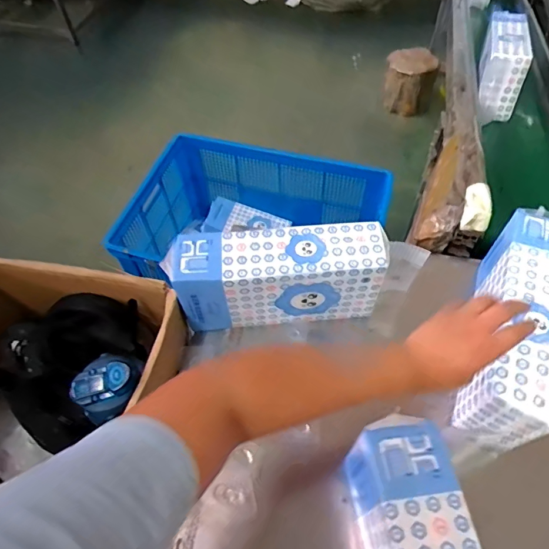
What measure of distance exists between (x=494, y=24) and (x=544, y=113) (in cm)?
28.4

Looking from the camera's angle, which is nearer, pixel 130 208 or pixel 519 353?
pixel 519 353

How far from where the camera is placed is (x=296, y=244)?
2.163 feet

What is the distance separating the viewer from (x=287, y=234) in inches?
26.48

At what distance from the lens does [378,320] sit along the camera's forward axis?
0.802m

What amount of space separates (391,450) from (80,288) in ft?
2.127

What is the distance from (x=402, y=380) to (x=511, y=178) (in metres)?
0.777

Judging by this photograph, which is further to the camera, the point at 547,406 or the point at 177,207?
the point at 177,207

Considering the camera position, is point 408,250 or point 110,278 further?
point 110,278

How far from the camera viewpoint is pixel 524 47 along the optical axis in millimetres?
1021

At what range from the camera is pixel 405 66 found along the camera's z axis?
2.518m

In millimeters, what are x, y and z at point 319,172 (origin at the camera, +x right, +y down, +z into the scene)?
(183, -416, 1724)

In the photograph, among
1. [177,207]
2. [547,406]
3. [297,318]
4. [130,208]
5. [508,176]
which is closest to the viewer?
[547,406]

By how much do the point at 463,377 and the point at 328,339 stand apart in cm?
34.8

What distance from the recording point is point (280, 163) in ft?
5.938

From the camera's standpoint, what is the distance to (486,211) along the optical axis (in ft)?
2.533

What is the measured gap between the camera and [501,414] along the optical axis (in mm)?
536

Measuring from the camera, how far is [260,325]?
76.4 centimetres

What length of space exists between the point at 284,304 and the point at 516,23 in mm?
1048

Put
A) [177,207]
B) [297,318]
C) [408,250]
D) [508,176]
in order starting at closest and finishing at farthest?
[408,250]
[297,318]
[508,176]
[177,207]

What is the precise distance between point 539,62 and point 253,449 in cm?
130.4

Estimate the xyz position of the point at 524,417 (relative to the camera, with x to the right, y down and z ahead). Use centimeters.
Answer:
(30.3, 17.4, 51.4)

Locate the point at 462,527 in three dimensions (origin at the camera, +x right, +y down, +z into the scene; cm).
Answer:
(19.5, 26.1, 43.7)
